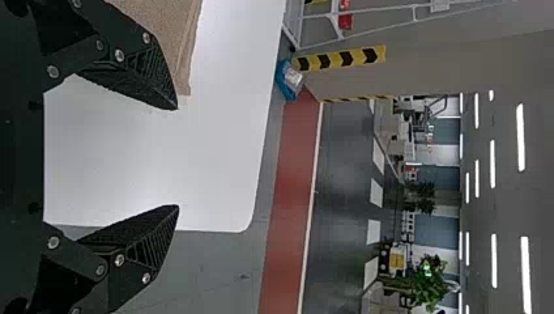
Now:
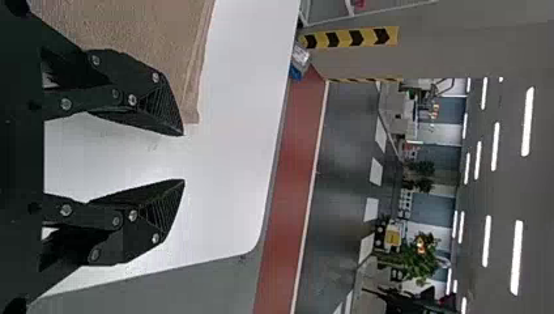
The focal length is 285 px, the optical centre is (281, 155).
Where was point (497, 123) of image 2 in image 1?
[492, 141]
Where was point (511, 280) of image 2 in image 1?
[524, 302]
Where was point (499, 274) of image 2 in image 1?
[511, 295]
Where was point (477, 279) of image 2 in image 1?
[489, 302]
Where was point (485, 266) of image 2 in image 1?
[495, 287]
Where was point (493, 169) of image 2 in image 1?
[492, 186]
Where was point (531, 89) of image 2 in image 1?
[520, 106]
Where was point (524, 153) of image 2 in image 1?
[521, 169]
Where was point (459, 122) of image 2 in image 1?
[455, 142]
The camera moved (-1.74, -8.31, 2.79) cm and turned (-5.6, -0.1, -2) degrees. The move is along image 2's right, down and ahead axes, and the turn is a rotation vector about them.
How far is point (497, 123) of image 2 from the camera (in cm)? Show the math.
Same point in image 1: (492, 141)
Lens distortion: small
Without the rotation = (492, 141) rotated by (5.6, 0.1, 2) degrees = (495, 120)
Disparity in y = 120 - 123 = -3 px, too small to triangulate
Depth: about 756.4 cm
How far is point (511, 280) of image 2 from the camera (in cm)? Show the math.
Same point in image 1: (524, 302)
Lens distortion: small
Without the rotation = (524, 302) rotated by (5.6, 0.1, 2) degrees = (509, 276)
Disparity in y = 276 - 280 = -4 px, too small to triangulate
Depth: about 509.3 cm
